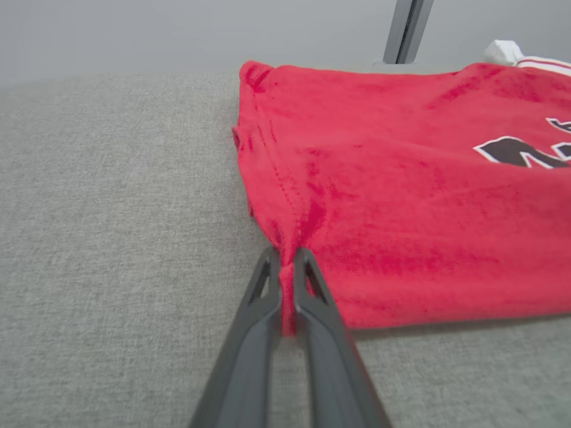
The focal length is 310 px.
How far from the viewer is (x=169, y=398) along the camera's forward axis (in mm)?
101

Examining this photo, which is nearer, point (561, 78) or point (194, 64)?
point (561, 78)

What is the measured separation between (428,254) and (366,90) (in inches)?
5.54

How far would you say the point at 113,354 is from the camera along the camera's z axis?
0.111 metres

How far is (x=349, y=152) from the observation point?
0.159m

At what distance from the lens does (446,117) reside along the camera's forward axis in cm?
21.6

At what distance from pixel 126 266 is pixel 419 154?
0.480 ft

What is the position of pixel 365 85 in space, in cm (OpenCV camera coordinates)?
(5.6, -9.0, 22.4)

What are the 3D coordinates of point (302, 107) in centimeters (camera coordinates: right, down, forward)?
(1.1, -6.9, 20.9)

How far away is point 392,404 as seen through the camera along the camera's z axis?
99mm

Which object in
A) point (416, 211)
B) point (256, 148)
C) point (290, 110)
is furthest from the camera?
point (290, 110)

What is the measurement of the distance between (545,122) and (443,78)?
0.079 metres

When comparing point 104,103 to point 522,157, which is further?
point 104,103

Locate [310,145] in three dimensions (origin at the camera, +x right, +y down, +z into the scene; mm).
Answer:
(13, -36, 168)

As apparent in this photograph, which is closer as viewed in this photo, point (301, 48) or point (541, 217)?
point (541, 217)

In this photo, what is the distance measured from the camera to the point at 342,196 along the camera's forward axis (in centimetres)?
14.5

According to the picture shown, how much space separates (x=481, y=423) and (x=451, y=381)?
0.015 metres

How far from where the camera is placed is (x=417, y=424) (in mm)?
95

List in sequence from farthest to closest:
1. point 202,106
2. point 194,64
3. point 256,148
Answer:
point 194,64
point 202,106
point 256,148

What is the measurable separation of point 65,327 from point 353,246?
0.386 ft

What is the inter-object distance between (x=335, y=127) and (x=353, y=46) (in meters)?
0.497

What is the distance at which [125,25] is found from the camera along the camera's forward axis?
548 mm

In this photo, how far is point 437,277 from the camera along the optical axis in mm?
125
